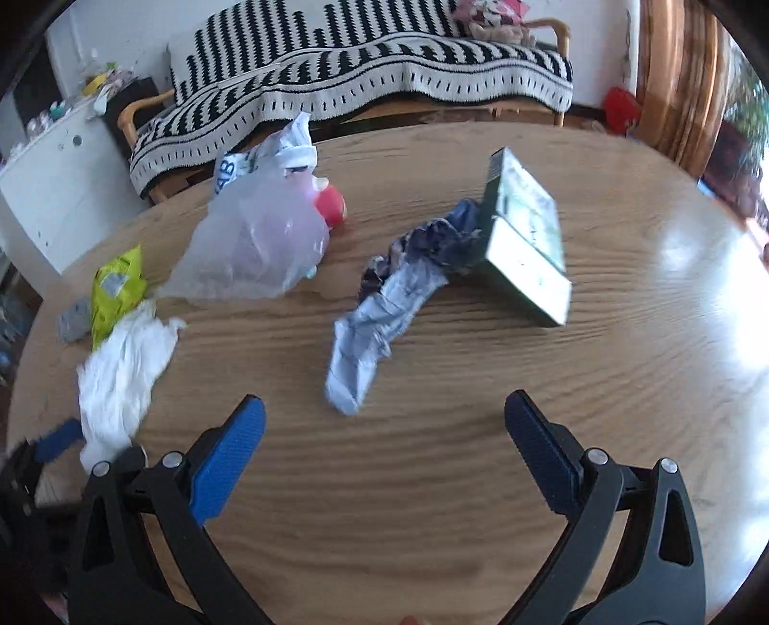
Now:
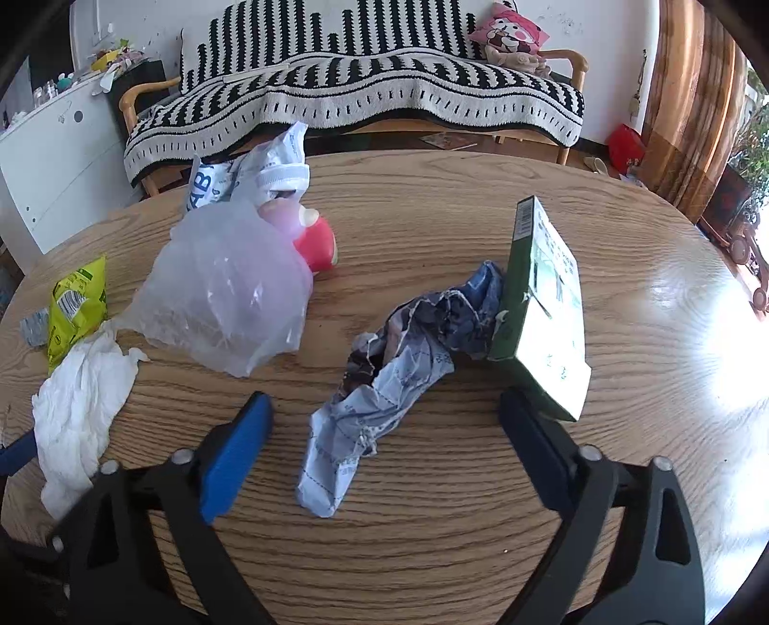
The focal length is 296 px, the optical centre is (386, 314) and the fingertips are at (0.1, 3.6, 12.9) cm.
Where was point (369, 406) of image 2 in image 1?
[380, 311]
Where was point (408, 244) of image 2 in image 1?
[408, 201]
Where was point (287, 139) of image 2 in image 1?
[294, 126]
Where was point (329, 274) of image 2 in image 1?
[342, 229]
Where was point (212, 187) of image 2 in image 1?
[235, 172]
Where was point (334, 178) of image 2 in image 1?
[339, 158]
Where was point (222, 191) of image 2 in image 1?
[245, 175]
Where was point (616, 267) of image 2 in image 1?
[598, 205]
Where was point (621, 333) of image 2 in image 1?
[604, 257]
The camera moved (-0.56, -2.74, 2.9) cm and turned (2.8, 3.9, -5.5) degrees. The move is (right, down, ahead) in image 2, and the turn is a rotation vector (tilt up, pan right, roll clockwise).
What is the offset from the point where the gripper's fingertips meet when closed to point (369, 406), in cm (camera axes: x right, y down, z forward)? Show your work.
Same point in image 1: (380, 311)
Lens distortion: small
Corrected for the turn = (380, 311) rotated by (-2.8, -3.9, 5.5) degrees = (359, 324)
Shift in y = 324 - 406 = -82 px
Pixels from centre = 324 - 314 = 10 px
Depth = (focal length * move down - pixels from centre * move ahead) / shift = (296 * (-2.74) - 10 * 2.9) / (-82) = (-811.04 - 29) / (-82) = -840.04 / (-82) = 10.2 cm
Right of the camera = (x - centre x) * depth / focal length = (369 - 386) * 10.2 / 296 = -0.6 cm
Down from the camera = (y - centre y) * depth / focal length = (406 - 314) * 10.2 / 296 = 3.2 cm
Offset = (right, down, depth) - fingertips = (-0.6, 3.2, 10.2) - (0.1, 3.6, 12.9) = (-0.7, -0.4, -2.7) cm
Is that point where the fingertips would close? maybe
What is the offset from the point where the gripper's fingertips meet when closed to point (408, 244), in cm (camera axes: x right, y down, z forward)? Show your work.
Same point in image 1: (408, 201)
Lens distortion: too large to triangulate
Depth: about 17.4 cm
Right of the camera = (x - centre x) * depth / focal length = (408 - 386) * 17.4 / 296 = 1.3 cm
Down from the camera = (y - centre y) * depth / focal length = (244 - 314) * 17.4 / 296 = -4.1 cm
Offset = (right, down, depth) - fingertips = (1.3, -4.1, 17.4) - (0.1, 3.6, 12.9) = (1.2, -7.7, 4.5) cm
Is that point where the fingertips would close? no
